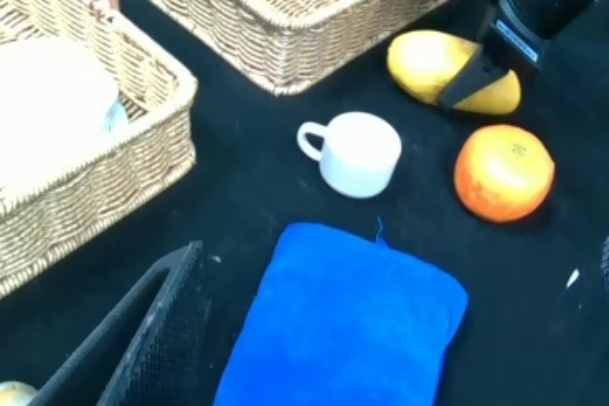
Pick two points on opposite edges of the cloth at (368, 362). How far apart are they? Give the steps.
Actual size ≈ 11.8 cm
Edge pixels: (244, 321), (438, 385)
Apparent size = sqrt((438 - 244)^2 + (385 - 321)^2) = 204 px
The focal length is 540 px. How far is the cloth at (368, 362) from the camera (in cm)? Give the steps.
Depth = focal length * actual size / apparent size = 540 * 11.8 / 204 = 31.2 cm
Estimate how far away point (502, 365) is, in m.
0.353
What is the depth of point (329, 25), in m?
0.422
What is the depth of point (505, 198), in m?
0.395
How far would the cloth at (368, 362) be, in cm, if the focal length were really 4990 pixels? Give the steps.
Depth = focal length * actual size / apparent size = 4990 * 11.8 / 204 = 288.6 cm
